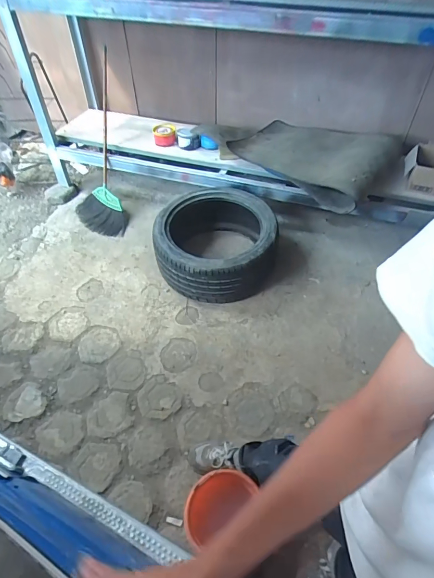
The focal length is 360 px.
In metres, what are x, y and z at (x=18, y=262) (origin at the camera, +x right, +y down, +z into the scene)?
(-1.094, -0.144, 1.995)

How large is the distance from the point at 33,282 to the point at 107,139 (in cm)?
92.3

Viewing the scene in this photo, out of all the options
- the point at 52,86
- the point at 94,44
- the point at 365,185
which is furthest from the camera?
the point at 52,86

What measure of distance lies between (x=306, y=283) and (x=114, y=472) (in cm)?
119.1

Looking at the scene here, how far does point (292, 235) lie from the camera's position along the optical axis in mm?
2054

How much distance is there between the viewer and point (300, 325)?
5.621 feet

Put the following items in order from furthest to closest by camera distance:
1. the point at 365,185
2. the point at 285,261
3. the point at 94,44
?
the point at 94,44 → the point at 285,261 → the point at 365,185

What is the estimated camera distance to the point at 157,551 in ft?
3.220

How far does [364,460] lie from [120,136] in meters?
2.155

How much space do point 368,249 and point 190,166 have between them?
1064mm

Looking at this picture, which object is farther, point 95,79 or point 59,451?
point 95,79

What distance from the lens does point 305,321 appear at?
1.722m

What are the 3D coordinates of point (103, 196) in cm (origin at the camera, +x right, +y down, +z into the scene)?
(-67.8, -55.4, 217.1)

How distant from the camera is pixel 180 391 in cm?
149.7

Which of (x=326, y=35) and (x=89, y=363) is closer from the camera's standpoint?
(x=326, y=35)

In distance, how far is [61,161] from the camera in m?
2.283

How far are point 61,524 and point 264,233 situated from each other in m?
1.403

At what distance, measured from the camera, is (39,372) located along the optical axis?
1.563 meters

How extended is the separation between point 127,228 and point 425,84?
5.377 feet

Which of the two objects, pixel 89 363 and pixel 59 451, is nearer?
pixel 59 451

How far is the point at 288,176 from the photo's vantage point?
180.9 centimetres

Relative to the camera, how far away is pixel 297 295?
69.36 inches

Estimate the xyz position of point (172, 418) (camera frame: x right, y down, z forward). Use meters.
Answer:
(-0.175, 0.510, 1.426)
